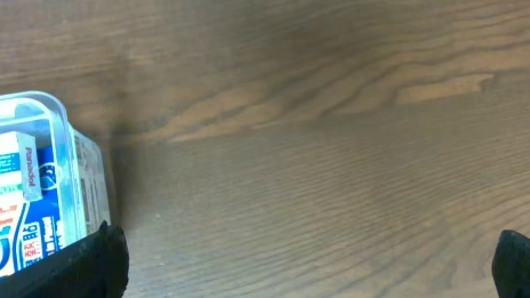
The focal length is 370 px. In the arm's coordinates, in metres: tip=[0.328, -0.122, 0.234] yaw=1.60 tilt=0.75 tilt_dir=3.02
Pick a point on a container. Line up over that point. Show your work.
Container: at (30, 112)
Going straight down, the gripper lands at: (269, 246)
Offset right in the image ≈ -0.172 m
Offset up in the image ≈ 0.087 m
Image right, in the arm's axes = (cos(yaw), sin(yaw)) = (cos(1.60), sin(1.60)) = (-0.029, 1.000)
Image up, in the arm's axes = (-sin(yaw), cos(yaw)) = (-1.000, -0.029)
Move = offset right × image right + offset up × image up = -0.172 × (-0.029, 1.000) + 0.087 × (-1.000, -0.029) = (-0.082, -0.175) m
Target = tip + move = (0.328, -0.122) + (-0.082, -0.175) = (0.246, -0.297) m
Distance to move = √((-0.082)² + (-0.175)²) = 0.193 m
Lined up before moving (within 0.02 m)? 0.193 ≥ 0.02, so no
